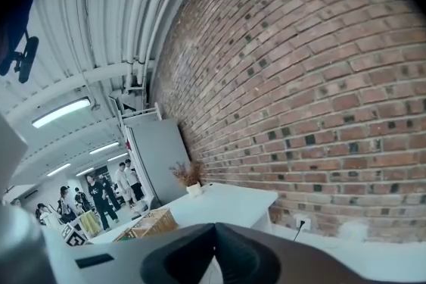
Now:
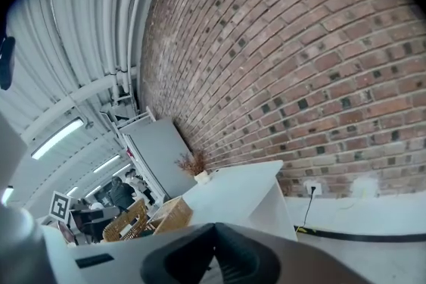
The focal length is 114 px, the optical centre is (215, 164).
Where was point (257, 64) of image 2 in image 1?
[273, 89]
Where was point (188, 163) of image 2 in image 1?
[183, 174]
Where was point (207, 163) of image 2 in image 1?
[203, 173]
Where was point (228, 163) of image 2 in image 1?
[223, 178]
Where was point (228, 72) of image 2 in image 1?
[243, 90]
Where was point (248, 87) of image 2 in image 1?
[259, 110]
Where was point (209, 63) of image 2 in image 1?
[225, 76]
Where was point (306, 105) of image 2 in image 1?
[313, 141]
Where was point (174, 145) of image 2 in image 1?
[174, 147]
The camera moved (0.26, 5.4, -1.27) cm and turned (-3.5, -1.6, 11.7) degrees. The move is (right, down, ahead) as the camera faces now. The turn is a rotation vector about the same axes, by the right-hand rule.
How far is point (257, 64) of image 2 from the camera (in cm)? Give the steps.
Match in image 1: (273, 89)
Lens distortion: too large to triangulate
Depth by eye ≈ 42.9 cm
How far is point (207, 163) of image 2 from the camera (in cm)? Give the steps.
Match in image 1: (203, 173)
Lens distortion: small
With the camera's turn undone = (203, 173) rotated by (3.5, 1.6, -11.7) degrees = (208, 168)
Shift in y = 168 − 163 = 5 px, too small to triangulate
Depth by eye ≈ 131.7 cm
